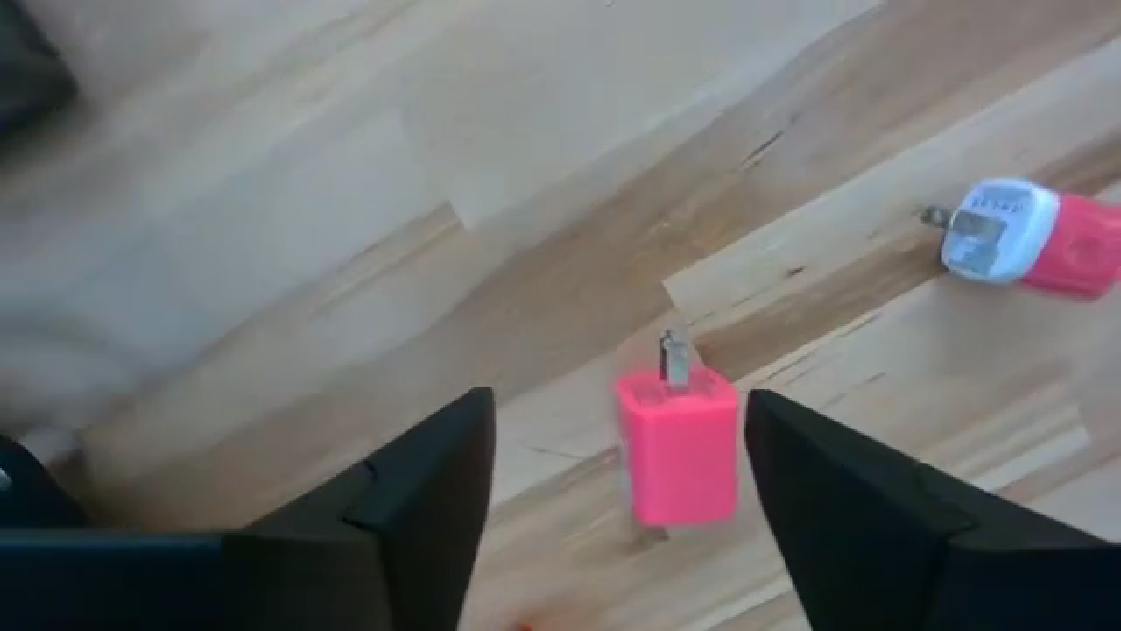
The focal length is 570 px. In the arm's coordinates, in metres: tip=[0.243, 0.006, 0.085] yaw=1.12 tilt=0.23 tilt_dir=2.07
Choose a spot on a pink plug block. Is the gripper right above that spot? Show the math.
Pink plug block: at (680, 446)
Spot straight below the gripper: (561, 337)
Offset right in the image ≈ 0.031 m
Offset up in the image ≈ -0.027 m
Image right, in the arm's axes = (cos(yaw), sin(yaw)) = (cos(1.12), sin(1.12)) = (0.436, 0.900)
Image up, in the arm's axes = (-sin(yaw), cos(yaw)) = (-0.900, 0.436)
Move = offset right × image right + offset up × image up = 0.031 × (0.436, 0.900) + (-0.027) × (-0.900, 0.436) = (0.038, 0.016) m
Target = tip + move = (0.243, 0.006) + (0.038, 0.016) = (0.281, 0.022) m
Length of the move = √(0.038² + 0.016²) = 0.041 m
Lined up (within 0.02 m)? 0.041 ≥ 0.02, so no
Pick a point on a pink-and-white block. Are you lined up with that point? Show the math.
Pink-and-white block: at (1027, 237)
Spot straight below the gripper: (561, 337)
Offset right in the image ≈ 0.129 m
Offset up in the image ≈ 0.034 m
Image right, in the arm's axes = (cos(yaw), sin(yaw)) = (cos(1.12), sin(1.12)) = (0.436, 0.900)
Image up, in the arm's axes = (-sin(yaw), cos(yaw)) = (-0.900, 0.436)
Move = offset right × image right + offset up × image up = 0.129 × (0.436, 0.900) + 0.034 × (-0.900, 0.436) = (0.026, 0.131) m
Target = tip + move = (0.243, 0.006) + (0.026, 0.131) = (0.269, 0.137) m
Length of the move = √(0.026² + 0.131²) = 0.134 m
Lined up (within 0.02 m)? 0.134 ≥ 0.02, so no
